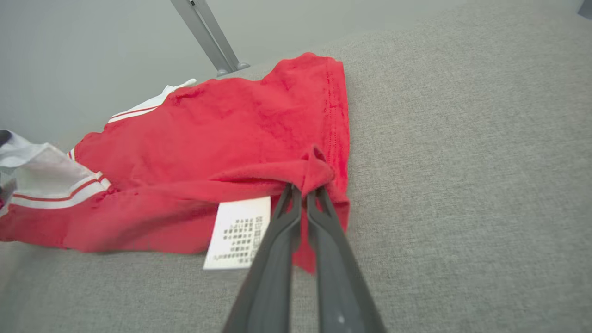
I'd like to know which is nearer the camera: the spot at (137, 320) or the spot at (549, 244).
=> the spot at (549, 244)
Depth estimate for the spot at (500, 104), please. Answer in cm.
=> around 18.4cm
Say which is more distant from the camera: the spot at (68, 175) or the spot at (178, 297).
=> the spot at (68, 175)
